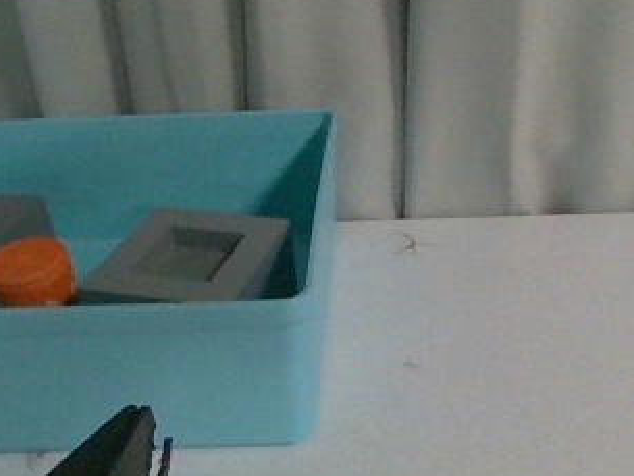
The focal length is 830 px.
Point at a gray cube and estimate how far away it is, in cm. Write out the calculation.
Pixel: (186, 254)
Edge pixels: (110, 256), (278, 253)
Size in the image = sqrt((278 - 110)^2 + (256 - 253)^2) = 168 px
Actual size ≈ 9.5 cm
Depth = focal length * actual size / size in the image = 830 * 9.5 / 168 = 46.9 cm
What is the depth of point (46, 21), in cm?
55.8
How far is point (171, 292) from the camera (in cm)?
43.8
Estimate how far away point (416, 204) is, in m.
0.656
